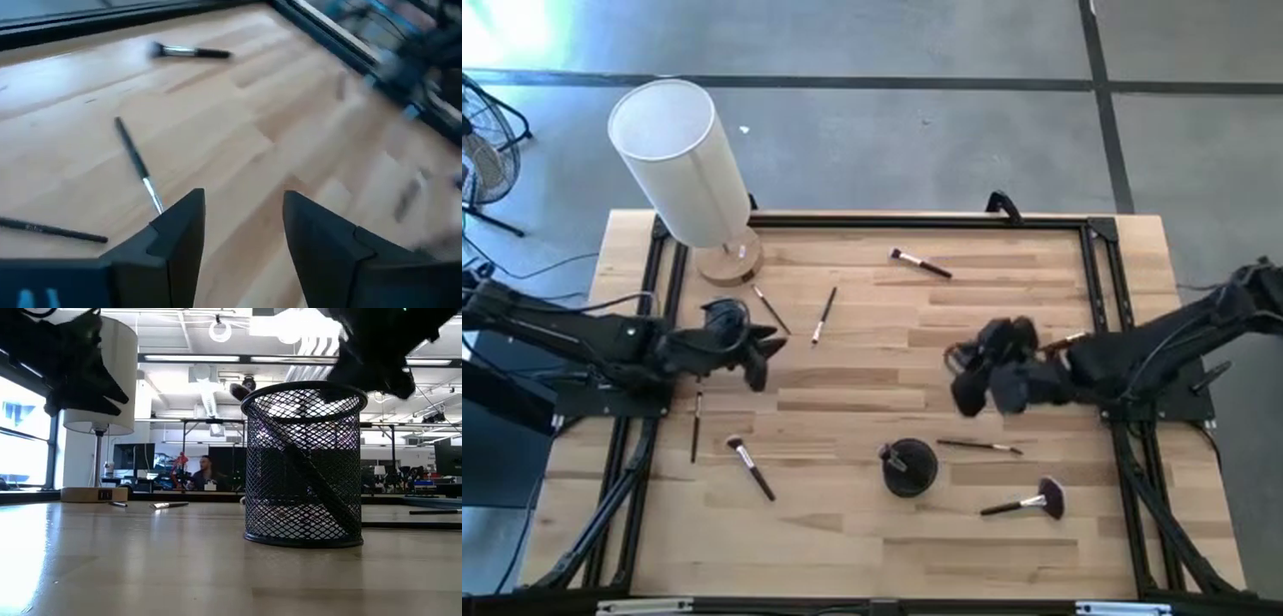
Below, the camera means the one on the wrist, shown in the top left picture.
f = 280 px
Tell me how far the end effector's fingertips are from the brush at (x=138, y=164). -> roughly 19.2 cm
